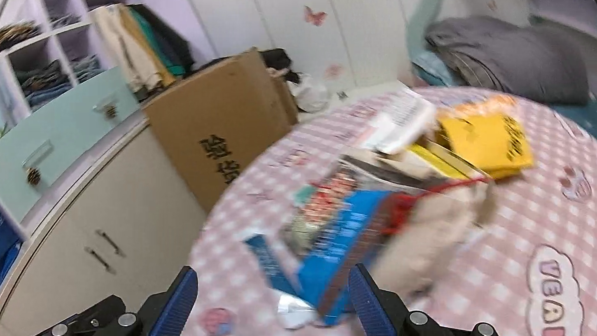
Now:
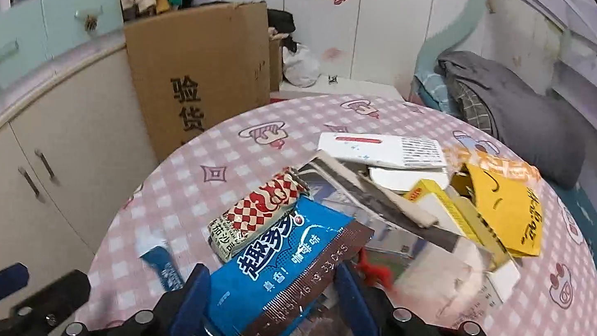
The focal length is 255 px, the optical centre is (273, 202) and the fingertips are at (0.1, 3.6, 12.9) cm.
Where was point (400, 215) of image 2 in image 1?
[406, 177]
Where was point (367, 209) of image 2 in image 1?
[385, 182]
